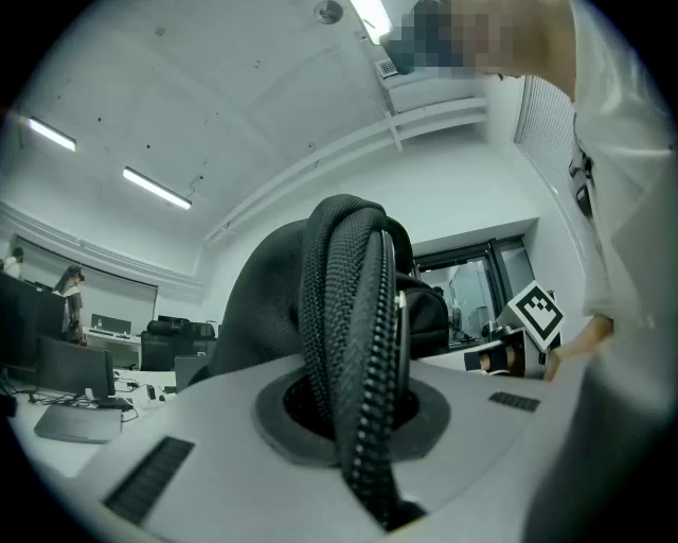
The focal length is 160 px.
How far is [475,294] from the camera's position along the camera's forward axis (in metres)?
1.11

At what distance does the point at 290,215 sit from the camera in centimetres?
200.9

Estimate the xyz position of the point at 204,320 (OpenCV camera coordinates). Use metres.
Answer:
(-2.617, 0.975, 2.453)

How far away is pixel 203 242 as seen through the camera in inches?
101.30

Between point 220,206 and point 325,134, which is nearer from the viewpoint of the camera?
point 325,134

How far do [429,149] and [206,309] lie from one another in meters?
4.31

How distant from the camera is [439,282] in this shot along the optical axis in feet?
4.18

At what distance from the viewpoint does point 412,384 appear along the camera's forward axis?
0.06 m

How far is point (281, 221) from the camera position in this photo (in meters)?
2.07

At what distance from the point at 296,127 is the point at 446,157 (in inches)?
68.00

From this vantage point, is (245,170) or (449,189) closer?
(449,189)

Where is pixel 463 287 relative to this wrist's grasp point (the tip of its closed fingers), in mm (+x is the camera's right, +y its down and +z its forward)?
(1035, 99, 1059)

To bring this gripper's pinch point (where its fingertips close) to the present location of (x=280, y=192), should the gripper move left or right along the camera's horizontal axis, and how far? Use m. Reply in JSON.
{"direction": "left", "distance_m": 0.759}

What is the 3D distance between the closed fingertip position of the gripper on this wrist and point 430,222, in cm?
138.6

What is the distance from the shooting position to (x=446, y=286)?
123.6cm

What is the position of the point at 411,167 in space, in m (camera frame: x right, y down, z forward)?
(0.725, -1.066, 1.407)

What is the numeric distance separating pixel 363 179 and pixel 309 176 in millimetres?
604

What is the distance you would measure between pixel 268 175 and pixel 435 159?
7.260 ft

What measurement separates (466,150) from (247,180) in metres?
2.93

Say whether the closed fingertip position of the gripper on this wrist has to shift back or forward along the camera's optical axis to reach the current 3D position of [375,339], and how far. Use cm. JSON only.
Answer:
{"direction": "back", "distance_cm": 4.7}

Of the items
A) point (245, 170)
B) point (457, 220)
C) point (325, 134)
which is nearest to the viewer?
point (457, 220)

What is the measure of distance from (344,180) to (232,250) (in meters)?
2.26

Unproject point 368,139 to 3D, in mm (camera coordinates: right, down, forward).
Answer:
(289, -1411, 1432)

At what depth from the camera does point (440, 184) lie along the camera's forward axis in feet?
4.06

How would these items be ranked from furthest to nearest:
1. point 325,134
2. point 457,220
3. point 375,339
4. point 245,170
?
point 245,170 → point 325,134 → point 457,220 → point 375,339

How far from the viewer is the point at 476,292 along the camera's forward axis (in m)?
1.12
